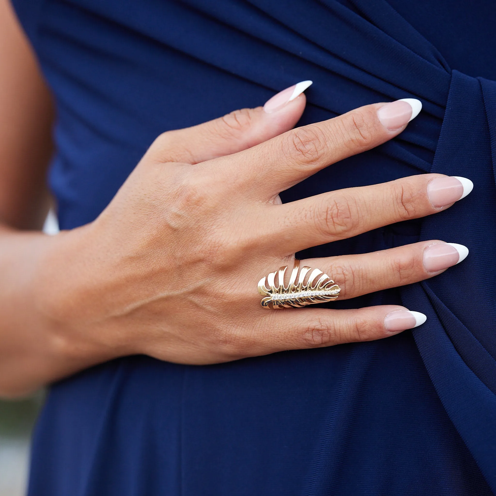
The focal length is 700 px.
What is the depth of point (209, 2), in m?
0.313
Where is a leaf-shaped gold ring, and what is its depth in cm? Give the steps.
Pixel: (297, 290)
Edge pixels: (258, 291), (337, 285)
Apparent span = sqrt((337 - 258)^2 + (291 - 285)^2) = 79 px
True span: about 3.3 cm
Distance = focal length * true span / apparent span = 700 * 3.3 / 79 = 29.2 cm
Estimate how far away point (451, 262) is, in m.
0.277
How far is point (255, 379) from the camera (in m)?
0.312
